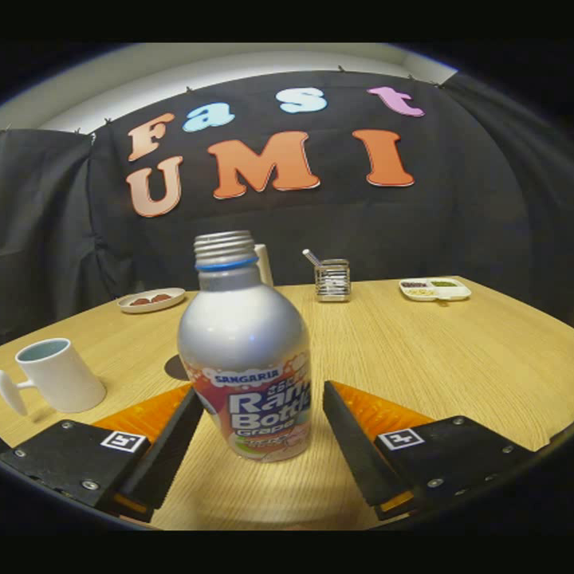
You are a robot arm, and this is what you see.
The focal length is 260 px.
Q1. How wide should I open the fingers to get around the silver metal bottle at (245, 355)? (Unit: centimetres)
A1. 6.2 centimetres.

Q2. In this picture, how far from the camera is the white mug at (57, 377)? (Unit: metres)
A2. 0.207 metres.

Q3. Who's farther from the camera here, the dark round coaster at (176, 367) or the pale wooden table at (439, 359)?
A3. The dark round coaster.

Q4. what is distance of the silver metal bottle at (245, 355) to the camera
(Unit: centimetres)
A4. 10.7 centimetres.

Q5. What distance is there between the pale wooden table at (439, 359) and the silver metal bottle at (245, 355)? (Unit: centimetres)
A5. 27.2 centimetres.

